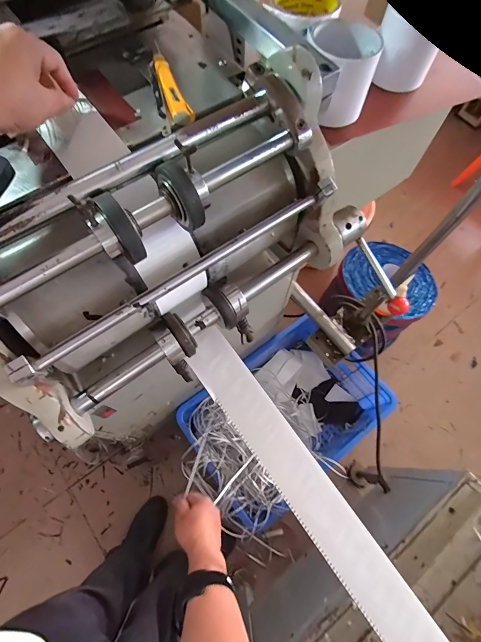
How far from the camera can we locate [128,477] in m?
1.152

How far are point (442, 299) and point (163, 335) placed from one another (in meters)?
1.437

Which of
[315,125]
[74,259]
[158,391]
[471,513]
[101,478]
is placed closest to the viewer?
[74,259]

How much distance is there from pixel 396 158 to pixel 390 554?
70.4 cm

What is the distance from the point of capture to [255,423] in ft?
1.622

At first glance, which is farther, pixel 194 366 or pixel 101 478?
pixel 101 478

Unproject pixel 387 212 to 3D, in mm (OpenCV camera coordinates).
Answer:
(717, -525, 1616)

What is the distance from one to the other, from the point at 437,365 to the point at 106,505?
4.399 feet

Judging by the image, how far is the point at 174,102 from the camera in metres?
0.395

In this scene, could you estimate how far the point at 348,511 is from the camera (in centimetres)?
46.9

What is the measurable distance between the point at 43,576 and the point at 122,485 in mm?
318

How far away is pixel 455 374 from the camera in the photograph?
1.339m

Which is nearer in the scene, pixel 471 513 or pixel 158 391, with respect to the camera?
pixel 471 513

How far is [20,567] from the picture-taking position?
103.2 centimetres

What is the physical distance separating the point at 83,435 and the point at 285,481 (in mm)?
277

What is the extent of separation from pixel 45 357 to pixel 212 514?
40.9 cm

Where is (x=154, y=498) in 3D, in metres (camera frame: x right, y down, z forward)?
(-0.285, 0.591, 1.105)

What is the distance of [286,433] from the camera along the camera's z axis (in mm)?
488

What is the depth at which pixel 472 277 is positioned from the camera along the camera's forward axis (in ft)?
4.784

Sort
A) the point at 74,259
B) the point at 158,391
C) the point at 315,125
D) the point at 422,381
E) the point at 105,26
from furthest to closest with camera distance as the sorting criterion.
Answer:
the point at 422,381 → the point at 158,391 → the point at 105,26 → the point at 315,125 → the point at 74,259

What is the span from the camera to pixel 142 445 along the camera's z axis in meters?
1.169

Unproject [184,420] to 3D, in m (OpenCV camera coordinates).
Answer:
(-0.171, 0.303, 1.018)
